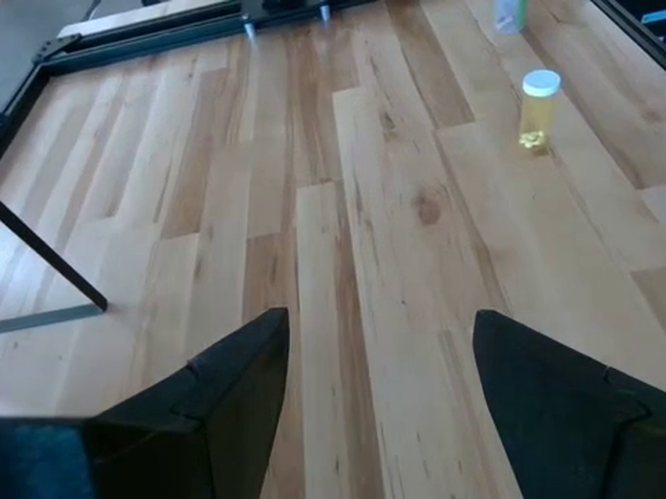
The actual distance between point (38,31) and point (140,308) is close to 3.808 m.
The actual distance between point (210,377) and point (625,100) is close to 0.460 m.
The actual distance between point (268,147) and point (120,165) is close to 0.170 m.
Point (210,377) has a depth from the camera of 0.070 m.
